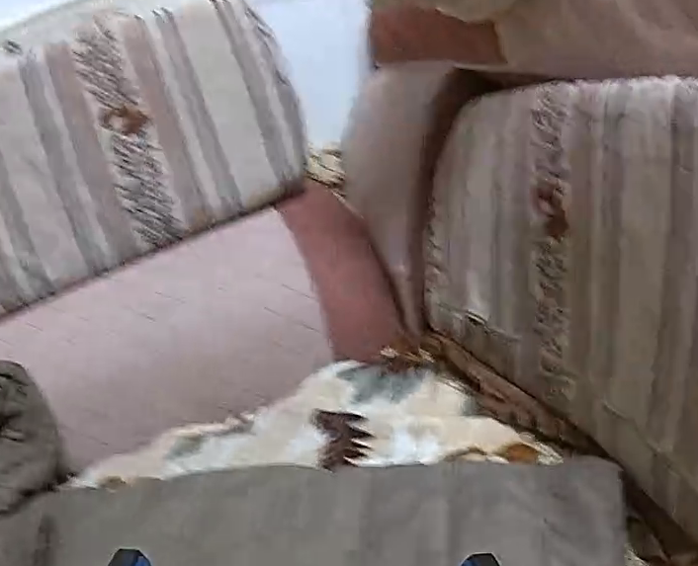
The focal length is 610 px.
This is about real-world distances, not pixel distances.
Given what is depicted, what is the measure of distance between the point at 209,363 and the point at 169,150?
0.937 feet

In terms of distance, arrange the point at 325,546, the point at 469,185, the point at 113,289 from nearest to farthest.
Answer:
1. the point at 325,546
2. the point at 469,185
3. the point at 113,289

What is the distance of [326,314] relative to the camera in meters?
0.77

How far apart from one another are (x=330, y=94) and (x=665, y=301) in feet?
2.39

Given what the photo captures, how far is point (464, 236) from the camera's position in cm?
68.0

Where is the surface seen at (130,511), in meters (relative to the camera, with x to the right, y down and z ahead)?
(-0.200, 0.204, 0.502)

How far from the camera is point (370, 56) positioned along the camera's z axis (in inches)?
38.91

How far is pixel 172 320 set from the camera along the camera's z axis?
2.392ft

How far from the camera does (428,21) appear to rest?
29.16 inches

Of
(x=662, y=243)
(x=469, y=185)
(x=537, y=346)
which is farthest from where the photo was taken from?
(x=469, y=185)

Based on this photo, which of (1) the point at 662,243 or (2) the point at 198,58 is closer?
(1) the point at 662,243

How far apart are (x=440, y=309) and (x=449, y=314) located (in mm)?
21

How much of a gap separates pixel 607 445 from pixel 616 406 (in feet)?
0.15

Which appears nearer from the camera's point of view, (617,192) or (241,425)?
(617,192)

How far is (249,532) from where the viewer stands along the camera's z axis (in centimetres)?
47.0

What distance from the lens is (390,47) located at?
2.952 feet

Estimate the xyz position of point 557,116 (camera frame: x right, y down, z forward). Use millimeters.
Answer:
(181, -152, 500)

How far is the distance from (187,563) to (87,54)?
2.116 feet

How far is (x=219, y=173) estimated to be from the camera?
2.591ft

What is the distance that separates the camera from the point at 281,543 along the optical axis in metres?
0.46

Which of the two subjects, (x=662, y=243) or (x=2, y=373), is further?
(x=2, y=373)

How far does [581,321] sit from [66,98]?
66.5 centimetres

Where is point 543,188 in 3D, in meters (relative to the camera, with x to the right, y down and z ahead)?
(0.175, -0.090, 0.529)
